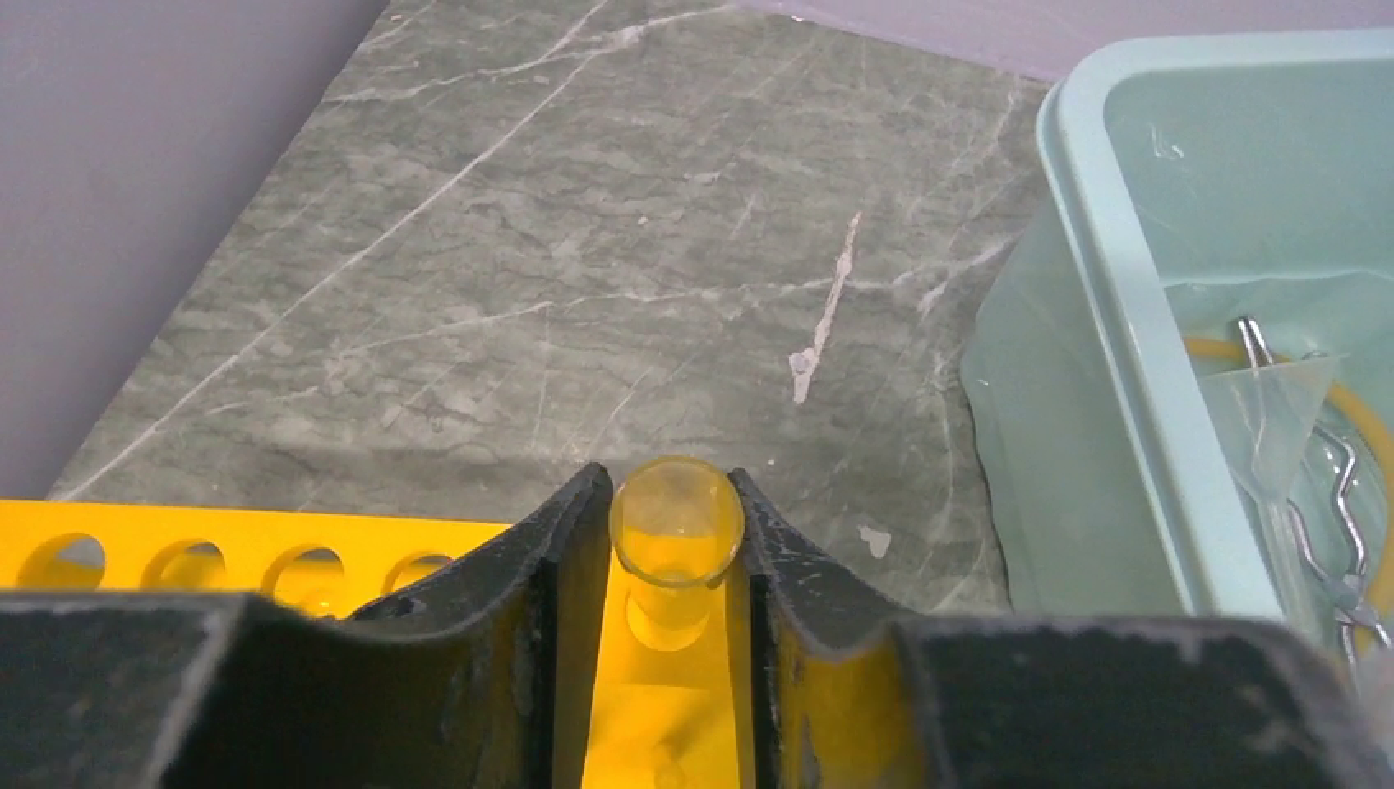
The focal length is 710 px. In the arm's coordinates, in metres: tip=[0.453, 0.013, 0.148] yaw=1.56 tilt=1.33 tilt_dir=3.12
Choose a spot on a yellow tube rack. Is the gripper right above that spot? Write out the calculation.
Yellow tube rack: pixel (214, 556)
Spot straight below the gripper: (670, 595)
Offset right in the image ≈ -0.124 m
Offset up in the image ≈ -0.005 m (measured in the arm's xy plane; from this camera angle, the point appears above the landing spot)
Image right, in the arm's axes = (cos(yaw), sin(yaw)) = (cos(1.56), sin(1.56)) = (0.011, 1.000)
Image up, in the arm's axes = (-sin(yaw), cos(yaw)) = (-1.000, 0.011)
Move = offset right × image right + offset up × image up = -0.124 × (0.011, 1.000) + (-0.005) × (-1.000, 0.011) = (0.004, -0.124) m
Goal = tip + move = (0.453, 0.013) + (0.004, -0.124) = (0.457, -0.111) m
Distance to move = √(0.004² + (-0.124)²) = 0.124 m
Lined up (within 0.02 m)? 0.124 ≥ 0.02, so no
